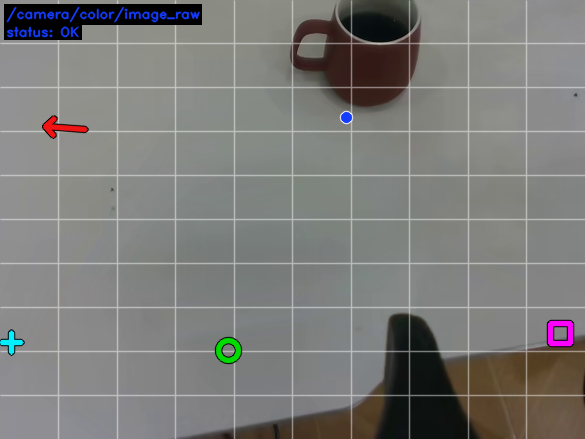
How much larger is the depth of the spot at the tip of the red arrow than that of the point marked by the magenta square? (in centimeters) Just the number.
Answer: 8.9
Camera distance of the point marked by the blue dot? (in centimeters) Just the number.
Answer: 56.4
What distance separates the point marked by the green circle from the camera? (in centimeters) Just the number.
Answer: 46.2
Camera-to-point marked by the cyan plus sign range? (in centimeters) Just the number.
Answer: 46.6
